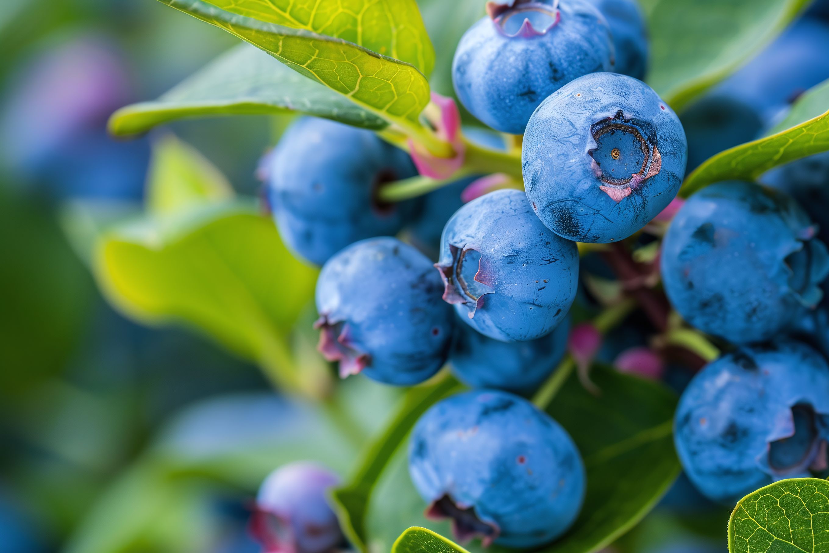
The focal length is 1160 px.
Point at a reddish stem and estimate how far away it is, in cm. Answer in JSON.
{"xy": [638, 285], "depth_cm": 12.3}
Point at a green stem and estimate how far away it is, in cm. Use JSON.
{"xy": [568, 360], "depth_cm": 12.7}
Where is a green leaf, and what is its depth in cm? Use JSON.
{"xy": [244, 96], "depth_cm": 12.0}
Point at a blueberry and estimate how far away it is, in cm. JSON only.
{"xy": [602, 157], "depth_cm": 10.0}
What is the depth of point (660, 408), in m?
0.129
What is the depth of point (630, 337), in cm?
13.5
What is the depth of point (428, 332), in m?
0.115
